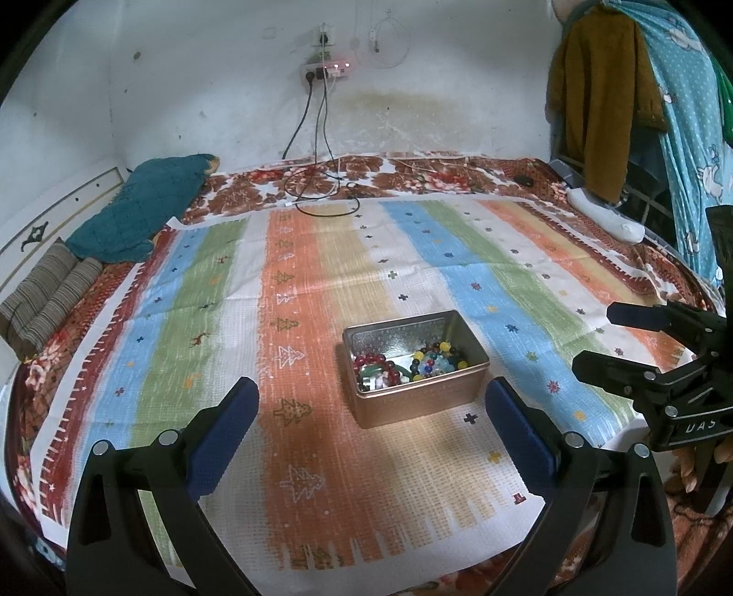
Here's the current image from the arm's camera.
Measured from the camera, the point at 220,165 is 37.0 in away.
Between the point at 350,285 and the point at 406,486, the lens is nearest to the point at 406,486.
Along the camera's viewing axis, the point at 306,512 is 7.6 in out.
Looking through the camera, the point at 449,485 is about 8.5 in away.
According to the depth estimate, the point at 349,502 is 8.1 in from the camera.
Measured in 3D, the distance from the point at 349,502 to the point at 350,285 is 13.5 in.
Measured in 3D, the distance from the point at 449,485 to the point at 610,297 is 22.1 in.
